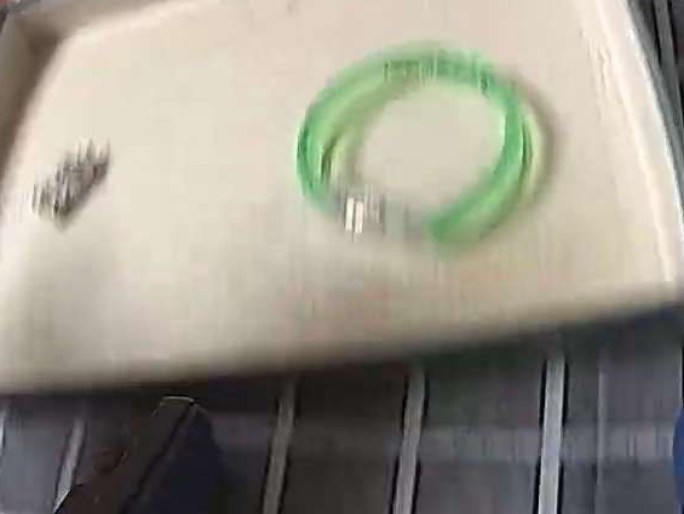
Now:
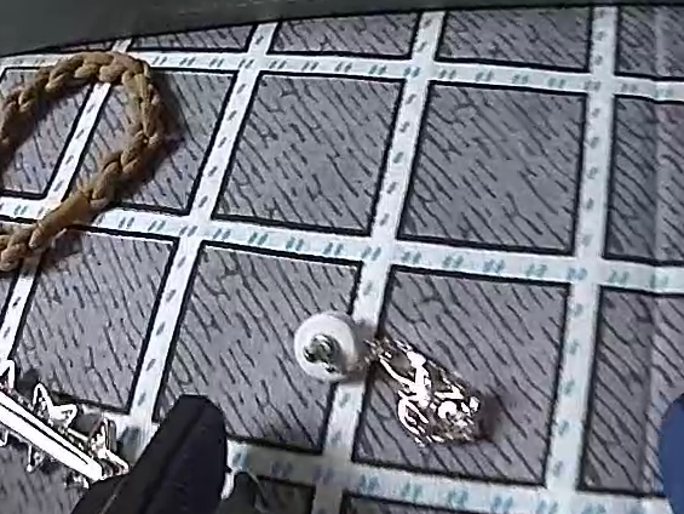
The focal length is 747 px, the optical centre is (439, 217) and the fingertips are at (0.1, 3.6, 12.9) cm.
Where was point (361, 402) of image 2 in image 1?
out of view
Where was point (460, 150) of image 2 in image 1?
[445, 507]
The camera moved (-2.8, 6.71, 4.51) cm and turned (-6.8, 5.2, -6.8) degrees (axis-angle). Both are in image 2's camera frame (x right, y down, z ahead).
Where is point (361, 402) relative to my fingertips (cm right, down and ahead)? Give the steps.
Match in image 1: out of view, so can't triangulate
Estimated depth ~ 13.0 cm
Right of the camera = (x - centre x) * depth / focal length = (361 - 439) * 13.0 / 747 = -1.4 cm
Down from the camera = (y - centre y) * depth / focal length = (402 - 217) * 13.0 / 747 = 3.2 cm
From the fingertips = (right, down, depth) - fingertips = (-1.4, 3.2, 13.0) - (0.1, 3.6, 12.9) = (-1.5, -0.4, 0.1) cm
Between the fingers? yes
